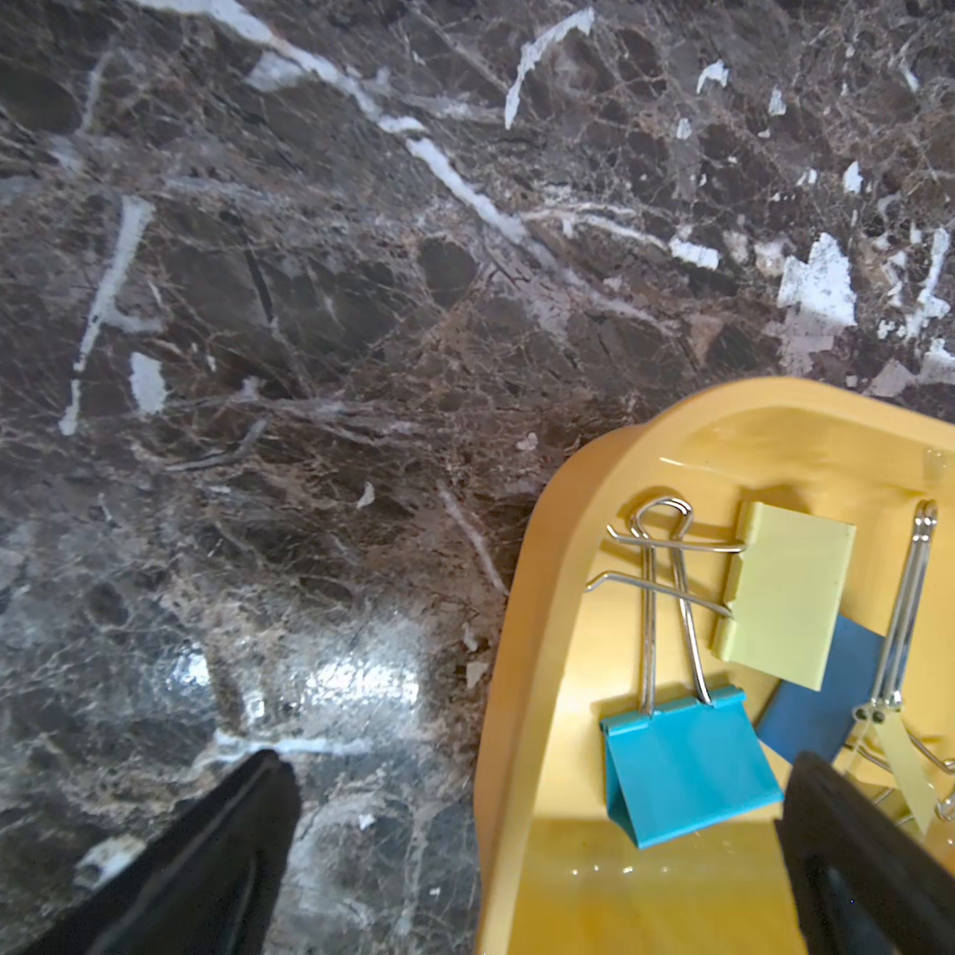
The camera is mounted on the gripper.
how far ahead of the gripper tips is the blue binder clip at (x=687, y=764) along its axis
Use cm. No need to be exact. Tell me briefly. Answer: 5cm.
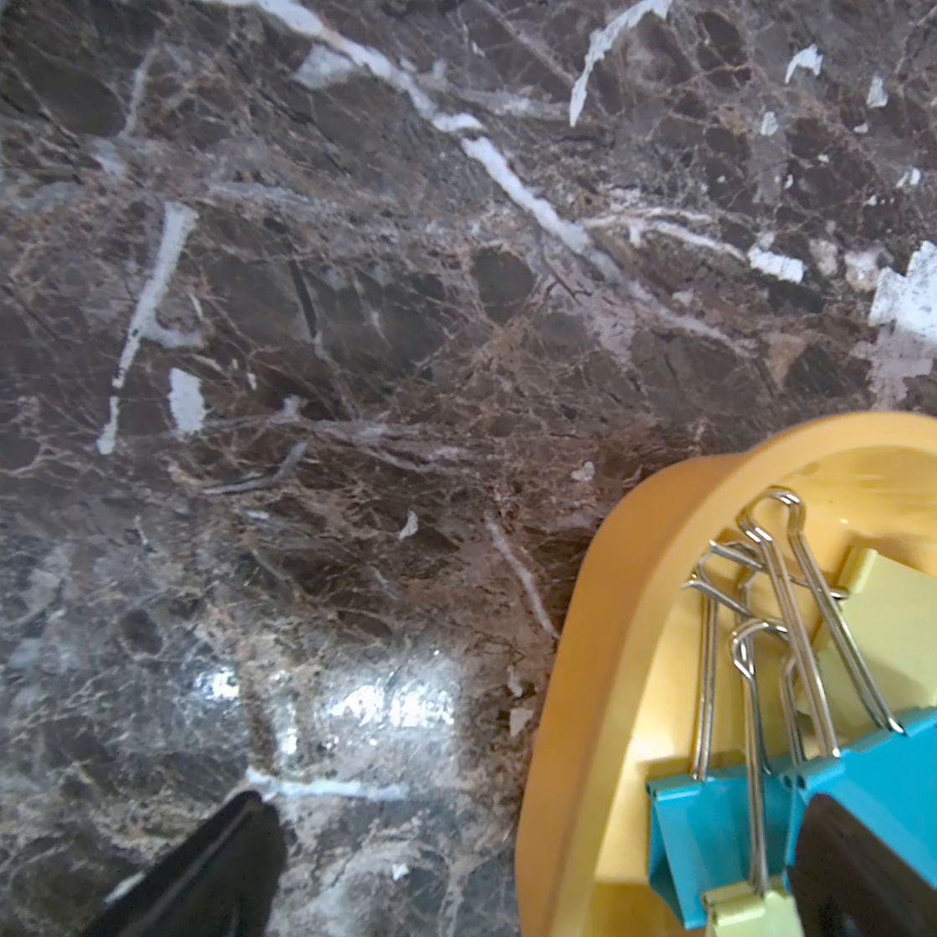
how far ahead of the gripper tips is the blue binder clip at (x=895, y=775) along its axis
Use cm. No need to be exact. Tell me briefly. Answer: 3cm.
